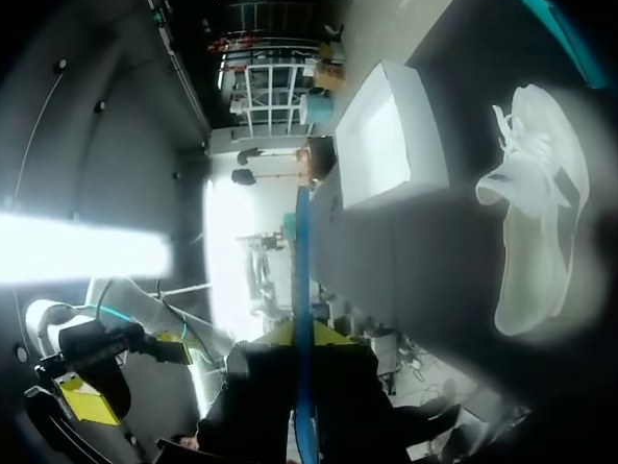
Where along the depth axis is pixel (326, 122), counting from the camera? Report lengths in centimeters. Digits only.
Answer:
358.1
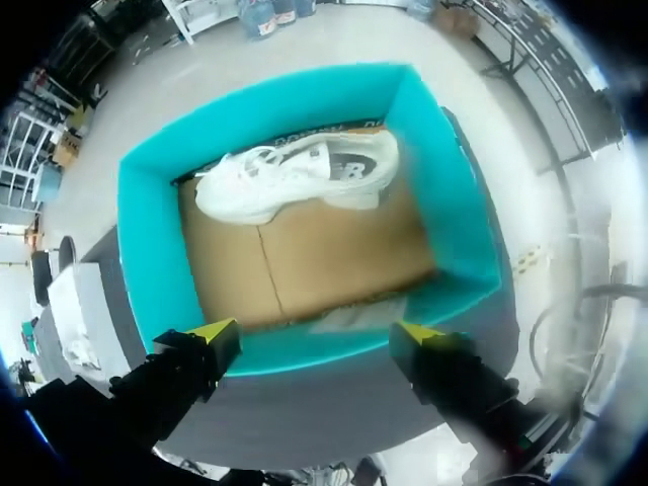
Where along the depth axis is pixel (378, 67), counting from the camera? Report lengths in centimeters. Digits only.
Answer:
18.4
